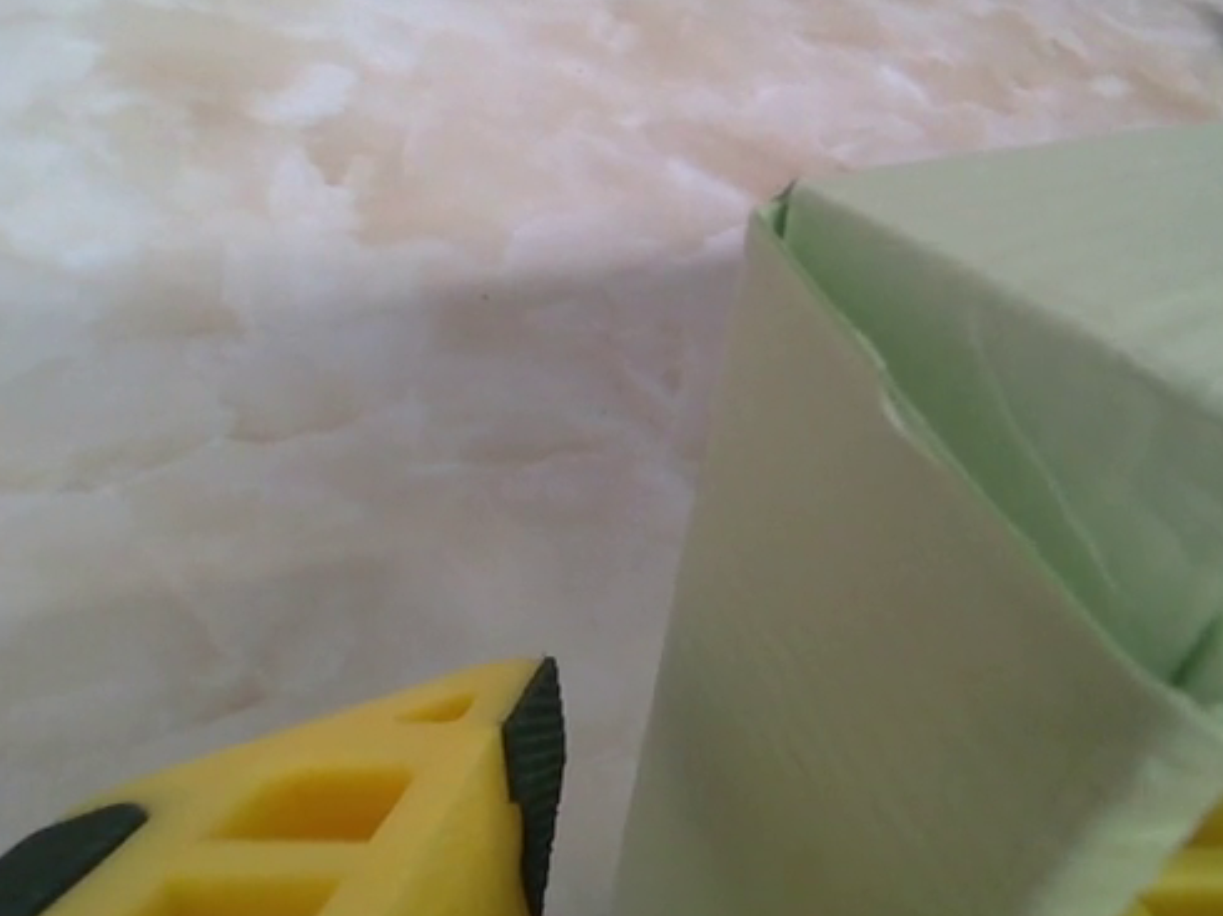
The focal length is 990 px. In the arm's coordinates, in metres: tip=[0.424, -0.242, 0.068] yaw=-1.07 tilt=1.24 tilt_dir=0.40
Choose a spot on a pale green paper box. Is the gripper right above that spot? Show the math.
Pale green paper box: at (1124, 467)
Spot straight below the gripper: (735, 711)
Gap right in the picture ≈ 0.005 m
Gap up in the picture ≈ -0.010 m, after correcting for the viewing angle (in raw pixels, the point is above the landing spot)
Picture right, in the arm's axes = (cos(yaw), sin(yaw)) = (cos(-1.07), sin(-1.07)) = (0.480, -0.877)
Picture up, in the arm's axes = (-sin(yaw), cos(yaw)) = (0.877, 0.480)
Move = gap right × picture right + gap up × picture up = 0.005 × (0.480, -0.877) + (-0.010) × (0.877, 0.480) = (-0.006, -0.009) m
New position = tip + move = (0.424, -0.242) + (-0.006, -0.009) = (0.418, -0.251) m
Distance to move = √((-0.006)² + (-0.009)²) = 0.011 m
Lined up (within 0.02 m)? 0.011 < 0.02, so yes
